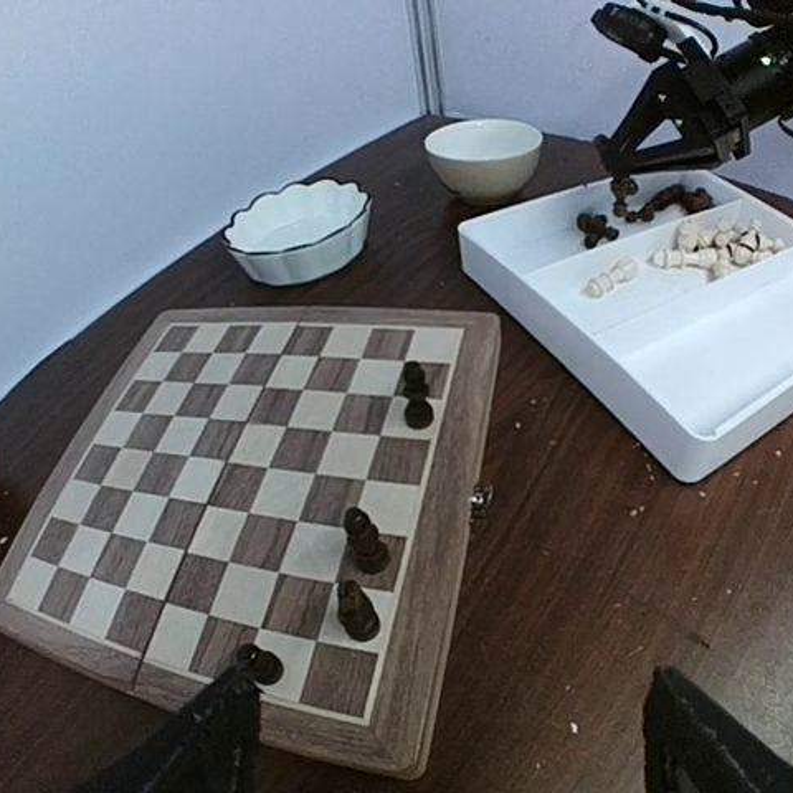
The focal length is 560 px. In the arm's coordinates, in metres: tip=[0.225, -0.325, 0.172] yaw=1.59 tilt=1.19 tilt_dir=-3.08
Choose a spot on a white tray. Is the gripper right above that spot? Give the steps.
White tray: at (699, 364)
Where the gripper would land: (490, 783)
Offset right in the image ~ 0.154 m
Offset up in the image ~ 0.245 m
Image right, in the arm's axes = (cos(yaw), sin(yaw)) = (cos(1.59), sin(1.59)) = (-0.019, 1.000)
Image up, in the arm's axes = (-sin(yaw), cos(yaw)) = (-1.000, -0.019)
Move = offset right * image right + offset up * image up = 0.154 * (-0.019, 1.000) + 0.245 * (-1.000, -0.019) = (-0.248, 0.149) m
Target = tip + move = (0.225, -0.325) + (-0.248, 0.149) = (-0.023, -0.176) m
Length of the move = sqrt((-0.248)**2 + 0.149**2) = 0.289 m
Lined up (within 0.02 m)? 0.289 >= 0.02, so no
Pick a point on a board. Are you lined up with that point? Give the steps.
Board: at (180, 537)
Where the gripper would land: (490, 783)
Offset right in the image ~ -0.165 m
Offset up in the image ~ 0.115 m
Image right, in the arm's axes = (cos(yaw), sin(yaw)) = (cos(1.59), sin(1.59)) = (-0.019, 1.000)
Image up, in the arm's axes = (-sin(yaw), cos(yaw)) = (-1.000, -0.019)
Move = offset right * image right + offset up * image up = -0.165 * (-0.019, 1.000) + 0.115 * (-1.000, -0.019) = (-0.112, -0.167) m
Target = tip + move = (0.225, -0.325) + (-0.112, -0.167) = (0.113, -0.492) m
Length of the move = sqrt((-0.112)**2 + (-0.167)**2) = 0.201 m
Lined up (within 0.02 m)? 0.201 >= 0.02, so no
